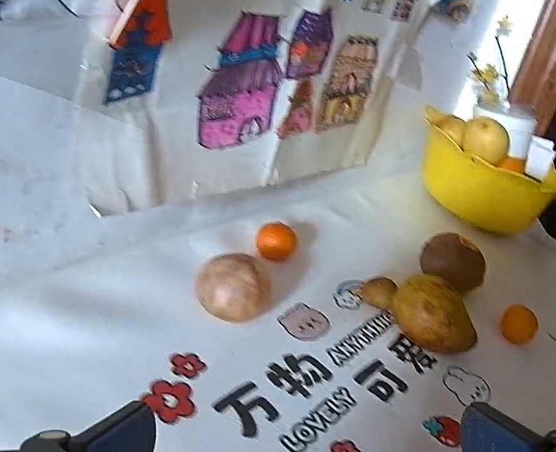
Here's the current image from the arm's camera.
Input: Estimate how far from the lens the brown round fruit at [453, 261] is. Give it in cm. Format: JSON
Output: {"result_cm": 40.9}
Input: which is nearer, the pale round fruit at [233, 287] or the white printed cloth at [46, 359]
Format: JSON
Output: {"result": "white printed cloth"}
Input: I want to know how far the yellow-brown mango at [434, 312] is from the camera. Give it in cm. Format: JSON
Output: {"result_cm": 32.6}
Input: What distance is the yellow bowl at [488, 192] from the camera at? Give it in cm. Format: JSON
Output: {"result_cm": 51.5}
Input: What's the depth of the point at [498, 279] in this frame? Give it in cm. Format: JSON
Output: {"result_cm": 47.7}
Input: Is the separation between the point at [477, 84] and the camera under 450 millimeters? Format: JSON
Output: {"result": false}
